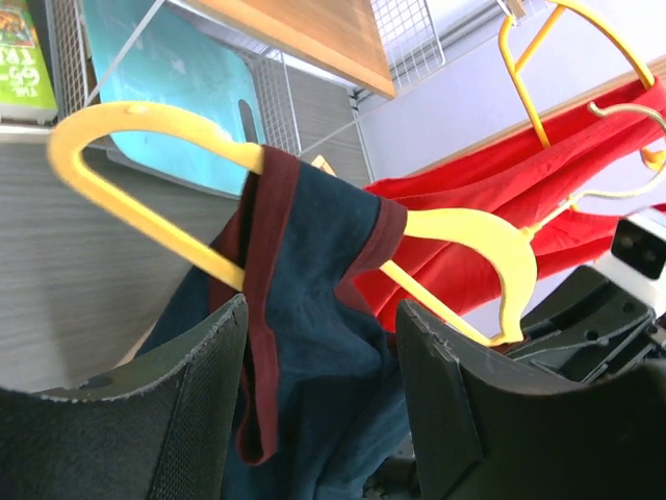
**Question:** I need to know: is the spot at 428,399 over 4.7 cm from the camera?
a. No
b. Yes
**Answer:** b.

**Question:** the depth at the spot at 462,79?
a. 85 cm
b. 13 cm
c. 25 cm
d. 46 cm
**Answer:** a.

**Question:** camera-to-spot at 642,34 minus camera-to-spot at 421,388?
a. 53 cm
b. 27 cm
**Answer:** a.

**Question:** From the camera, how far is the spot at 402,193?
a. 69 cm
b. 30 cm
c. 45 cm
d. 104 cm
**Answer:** c.

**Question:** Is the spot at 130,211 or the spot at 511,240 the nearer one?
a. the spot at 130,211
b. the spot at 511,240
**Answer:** a.

